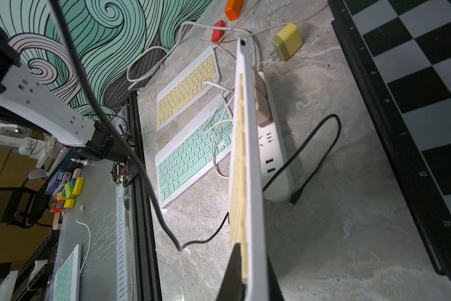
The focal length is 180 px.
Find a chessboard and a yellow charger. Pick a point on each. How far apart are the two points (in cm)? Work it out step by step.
Chessboard: pixel (417, 42), depth: about 19.5 cm
Yellow charger: pixel (286, 42), depth: about 31.3 cm
Difference across the image: about 13.4 cm
Depth difference = 31.3 - 19.5 = 11.8 cm
Distance = sqrt(difference across the image^2 + depth difference^2) = sqrt(13.4^2 + 11.8^2) = 17.9 cm
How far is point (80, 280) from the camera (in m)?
0.496
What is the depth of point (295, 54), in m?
0.330
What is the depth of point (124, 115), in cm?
67.3
